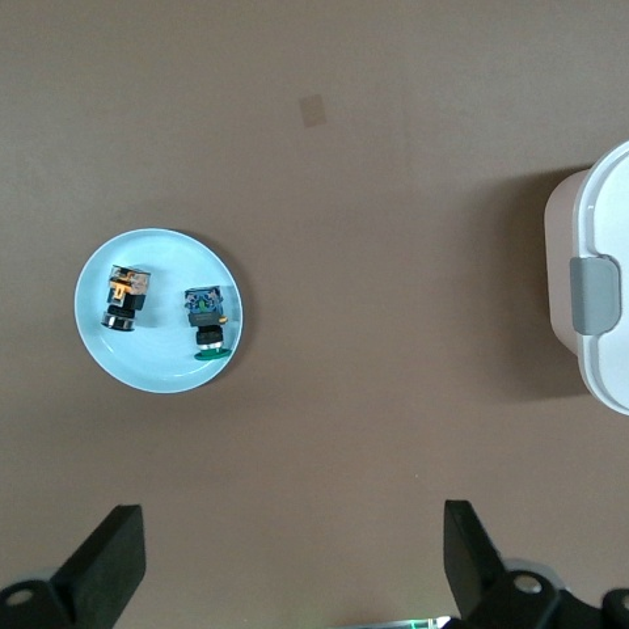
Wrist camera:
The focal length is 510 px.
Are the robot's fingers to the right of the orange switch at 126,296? Yes
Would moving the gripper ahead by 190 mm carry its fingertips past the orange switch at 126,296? No
